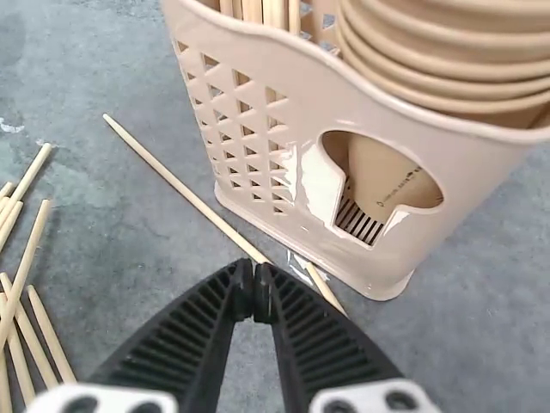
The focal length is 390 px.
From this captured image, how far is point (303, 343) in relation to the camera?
92 millimetres

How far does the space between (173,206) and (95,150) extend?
81 millimetres

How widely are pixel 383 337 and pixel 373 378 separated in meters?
0.158

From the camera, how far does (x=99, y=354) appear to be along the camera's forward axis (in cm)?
22.4

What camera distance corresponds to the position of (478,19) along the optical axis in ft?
0.293

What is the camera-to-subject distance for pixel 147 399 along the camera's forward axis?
2.80 inches

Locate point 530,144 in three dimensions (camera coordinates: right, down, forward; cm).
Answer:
(6.1, -1.5, 9.5)

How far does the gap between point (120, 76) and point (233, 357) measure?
0.250 meters

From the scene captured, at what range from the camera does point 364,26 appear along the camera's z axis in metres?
0.106

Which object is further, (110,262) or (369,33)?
(110,262)

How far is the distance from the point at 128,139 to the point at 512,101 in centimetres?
26.5

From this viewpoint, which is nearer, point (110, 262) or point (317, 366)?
point (317, 366)

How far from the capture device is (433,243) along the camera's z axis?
0.543 ft

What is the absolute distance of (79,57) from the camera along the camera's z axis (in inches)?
13.48

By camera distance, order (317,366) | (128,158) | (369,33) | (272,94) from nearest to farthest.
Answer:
(317,366) < (369,33) < (272,94) < (128,158)

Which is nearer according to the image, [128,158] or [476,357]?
[476,357]

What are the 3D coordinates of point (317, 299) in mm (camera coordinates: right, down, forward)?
(9, 26, 109)

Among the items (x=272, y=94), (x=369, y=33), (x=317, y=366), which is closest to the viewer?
(x=317, y=366)

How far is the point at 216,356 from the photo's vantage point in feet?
0.310

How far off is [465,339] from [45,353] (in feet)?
0.802

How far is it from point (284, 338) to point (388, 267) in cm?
11.9

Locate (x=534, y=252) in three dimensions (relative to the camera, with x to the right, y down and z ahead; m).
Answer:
(0.164, 0.030, 0.255)

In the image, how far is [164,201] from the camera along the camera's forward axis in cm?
27.3
